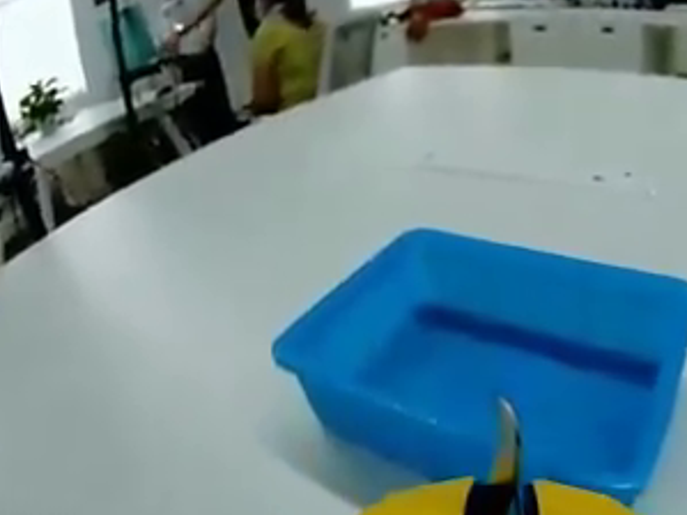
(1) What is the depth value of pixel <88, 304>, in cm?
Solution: About 42.8 cm.
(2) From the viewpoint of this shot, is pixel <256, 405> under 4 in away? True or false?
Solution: False
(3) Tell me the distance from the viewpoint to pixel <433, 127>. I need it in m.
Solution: The depth is 0.647 m.
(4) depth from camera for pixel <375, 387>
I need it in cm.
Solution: The depth is 25.3 cm.
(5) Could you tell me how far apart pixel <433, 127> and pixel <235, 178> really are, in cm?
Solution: It comes to 27.9 cm.
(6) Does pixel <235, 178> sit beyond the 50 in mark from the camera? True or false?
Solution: False
